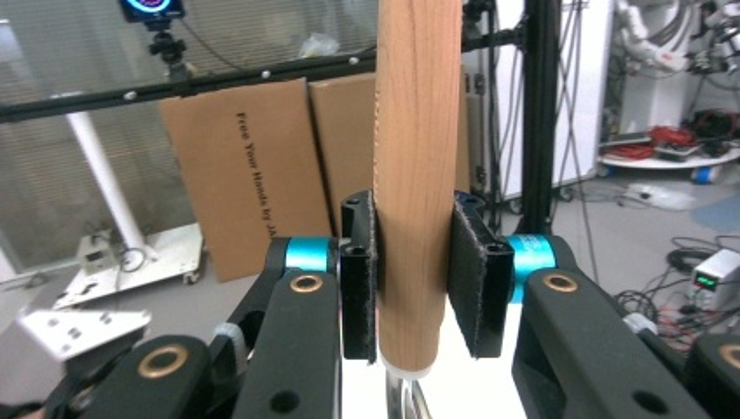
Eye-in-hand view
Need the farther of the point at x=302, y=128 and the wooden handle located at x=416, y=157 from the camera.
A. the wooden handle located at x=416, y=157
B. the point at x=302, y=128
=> B
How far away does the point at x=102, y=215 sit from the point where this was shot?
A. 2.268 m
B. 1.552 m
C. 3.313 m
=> A
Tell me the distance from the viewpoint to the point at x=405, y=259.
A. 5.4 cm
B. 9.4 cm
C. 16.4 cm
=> B
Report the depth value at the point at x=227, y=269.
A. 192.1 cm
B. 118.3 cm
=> A
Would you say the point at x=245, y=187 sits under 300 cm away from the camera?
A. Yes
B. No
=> A
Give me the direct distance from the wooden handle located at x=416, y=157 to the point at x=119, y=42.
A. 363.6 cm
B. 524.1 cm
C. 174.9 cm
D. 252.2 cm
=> D
